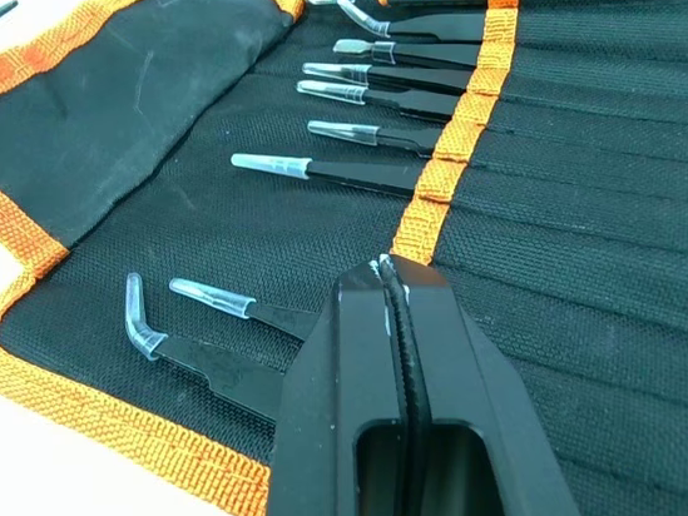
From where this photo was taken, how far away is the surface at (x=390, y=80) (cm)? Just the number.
15.4
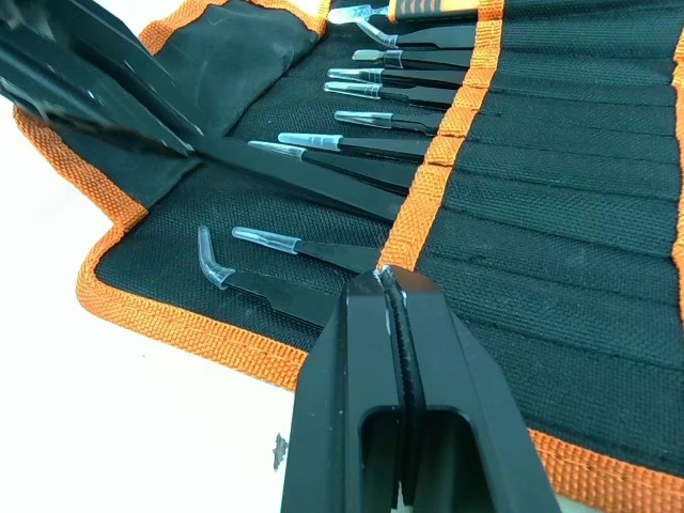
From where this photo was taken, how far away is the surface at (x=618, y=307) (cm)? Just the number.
9.2
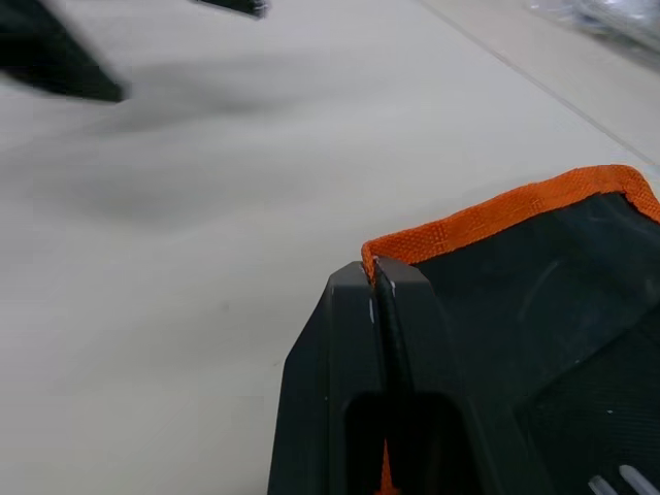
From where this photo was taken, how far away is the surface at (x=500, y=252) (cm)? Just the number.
13.1
